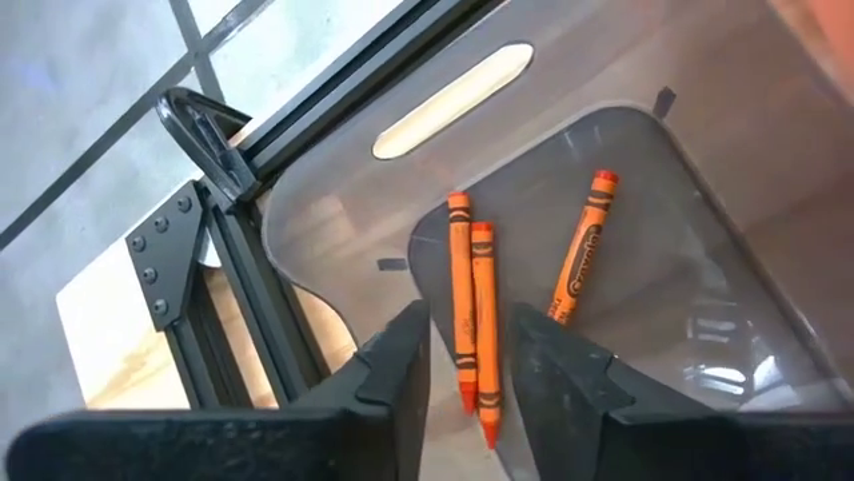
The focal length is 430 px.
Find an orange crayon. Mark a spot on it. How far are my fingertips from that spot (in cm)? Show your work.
Where the fingertips would meet: at (470, 320), depth ≈ 11.0 cm
Orange crayon: at (482, 227), depth ≈ 17.9 cm
Ahead = object depth - fingertip depth = 17.9 - 11.0 = 6.9 cm
Right of the fingertips ≈ 1.1 cm
Down from the fingertips ≈ -2.6 cm
Distance = √(ahead² + right² + down²) = √(6.9² + 1.1² + (-2.6)²) = 7.5 cm
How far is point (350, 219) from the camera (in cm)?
21.5
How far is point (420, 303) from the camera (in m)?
0.10
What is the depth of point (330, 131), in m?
0.22
